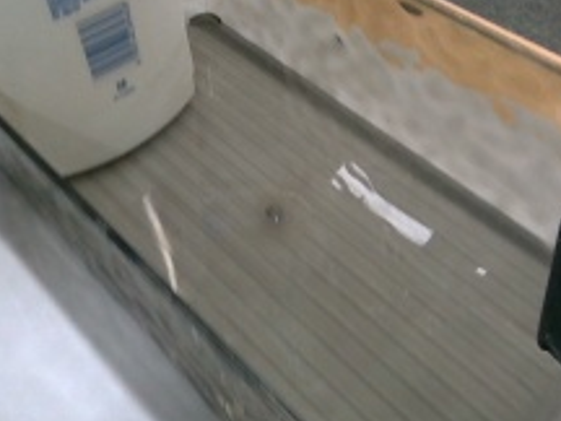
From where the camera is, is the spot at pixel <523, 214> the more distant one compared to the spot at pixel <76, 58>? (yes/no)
Yes.
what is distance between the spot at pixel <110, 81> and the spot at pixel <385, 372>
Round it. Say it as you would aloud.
Sixteen centimetres.
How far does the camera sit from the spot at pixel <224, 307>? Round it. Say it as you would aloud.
Twenty-three centimetres.
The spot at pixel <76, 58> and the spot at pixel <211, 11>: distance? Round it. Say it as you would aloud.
Fourteen centimetres.
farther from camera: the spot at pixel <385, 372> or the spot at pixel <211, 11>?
The spot at pixel <211, 11>.
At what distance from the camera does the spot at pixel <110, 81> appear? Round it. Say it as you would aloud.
Twenty-two centimetres.
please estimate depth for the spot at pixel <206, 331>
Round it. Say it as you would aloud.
Fourteen centimetres.
